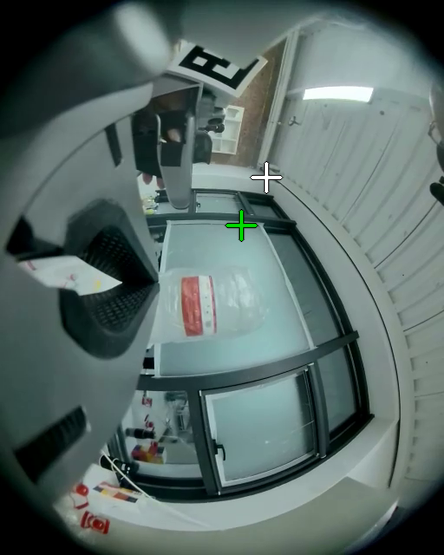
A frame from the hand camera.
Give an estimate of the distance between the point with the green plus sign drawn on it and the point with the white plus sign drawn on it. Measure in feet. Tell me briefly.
Around 5.4ft.
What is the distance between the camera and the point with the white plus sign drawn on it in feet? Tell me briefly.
Estimated at 7.2ft.
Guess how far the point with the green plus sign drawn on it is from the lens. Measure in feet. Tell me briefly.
5.3ft, roughly.
